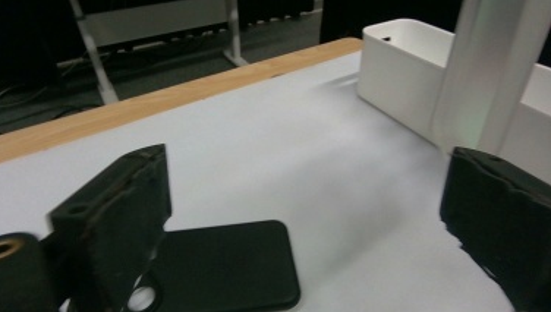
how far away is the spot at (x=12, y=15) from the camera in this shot 1.288 m
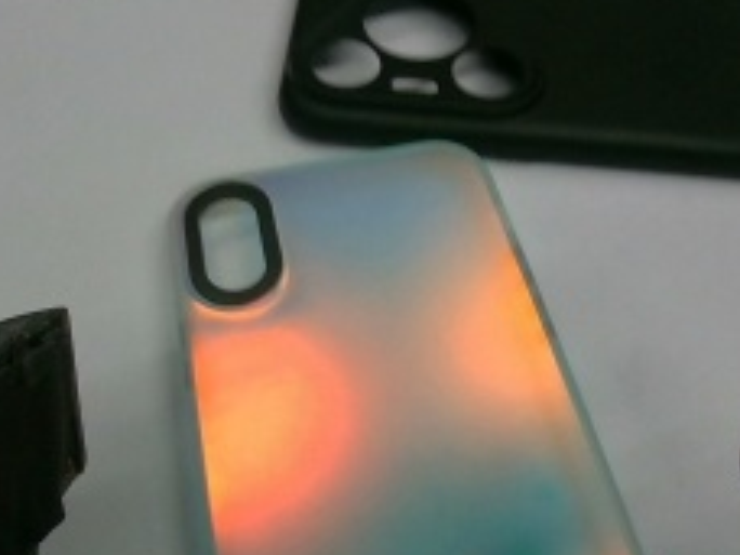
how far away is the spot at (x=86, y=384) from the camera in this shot 0.144 m
